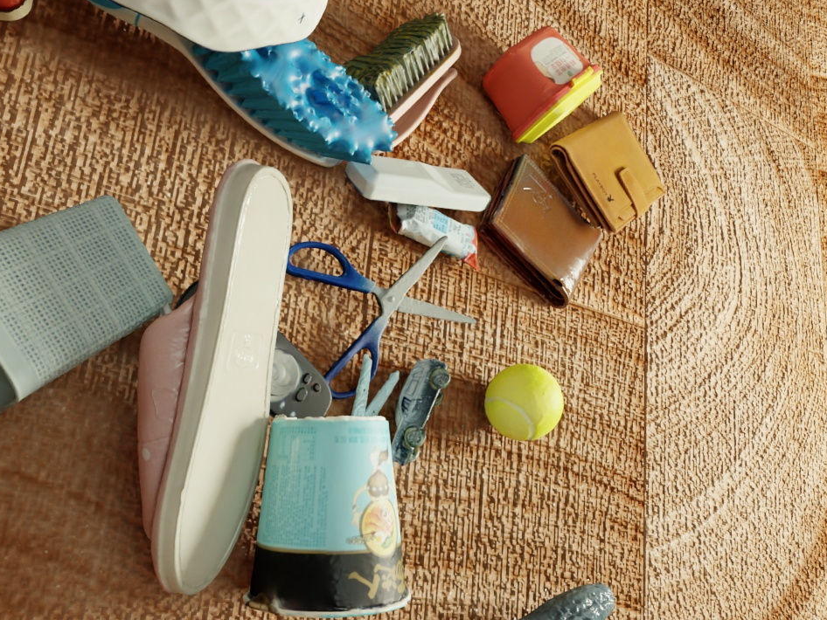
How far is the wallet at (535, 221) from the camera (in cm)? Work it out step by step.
Opposite edges: (521, 155), (566, 305)
Real size ≈ 14.8 cm
Apparent size = √((566 - 521)² + (305 - 155)²) = 157 px
Focal length ≈ 800 px
Distance = focal length · real size / apparent size = 800 · 14.8 / 157 = 75.4 cm
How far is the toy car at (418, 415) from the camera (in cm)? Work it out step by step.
Opposite edges: (437, 359), (395, 462)
Real size ≈ 8.7 cm
Apparent size = √((437 - 395)² + (462 - 359)²) = 111 px
Distance = focal length · real size / apparent size = 800 · 8.7 / 111 = 62.7 cm
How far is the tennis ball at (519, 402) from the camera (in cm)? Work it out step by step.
Opposite edges: (484, 402), (564, 402)
Real size ≈ 6.8 cm
Apparent size = 564 - 484 = 80 px
Distance = focal length · real size / apparent size = 800 · 6.8 / 80 = 68.0 cm
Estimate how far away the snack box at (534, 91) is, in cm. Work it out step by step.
Opposite edges: (511, 135), (599, 66)
Real size ≈ 10.6 cm
Apparent size = √((599 - 511)² + (135 - 66)²) = 112 px
Distance = focal length · real size / apparent size = 800 · 10.6 / 112 = 75.7 cm
